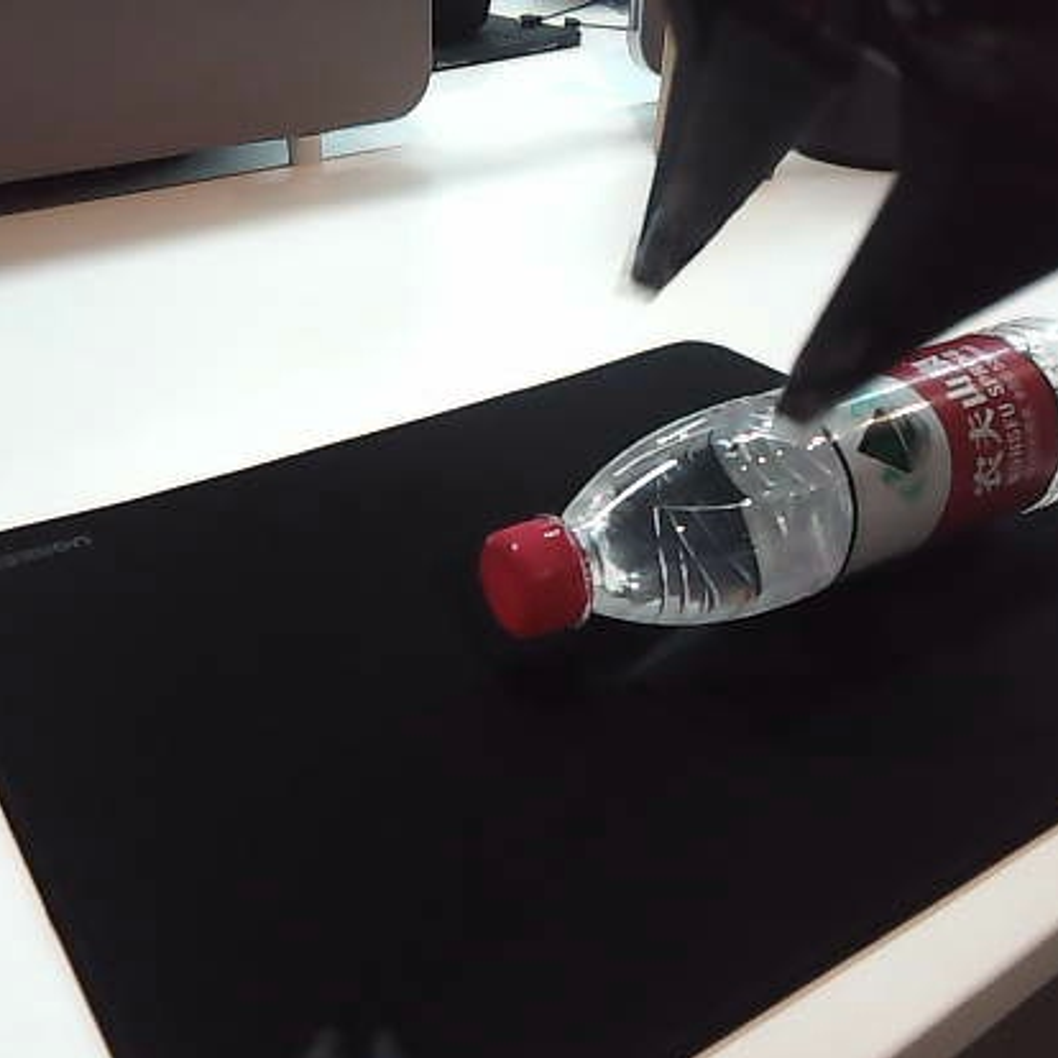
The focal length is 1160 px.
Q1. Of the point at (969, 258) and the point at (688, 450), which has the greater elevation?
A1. point at (969, 258)

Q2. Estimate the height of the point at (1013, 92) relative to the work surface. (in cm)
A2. 17

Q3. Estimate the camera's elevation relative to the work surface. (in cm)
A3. 21

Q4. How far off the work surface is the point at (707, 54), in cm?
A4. 16

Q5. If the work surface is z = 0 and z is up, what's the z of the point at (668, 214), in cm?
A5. 12

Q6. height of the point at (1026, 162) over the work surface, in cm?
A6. 15

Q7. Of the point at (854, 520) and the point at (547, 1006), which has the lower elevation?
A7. point at (547, 1006)

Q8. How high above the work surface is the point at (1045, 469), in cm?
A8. 3

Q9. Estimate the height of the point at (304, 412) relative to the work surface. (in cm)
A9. 0

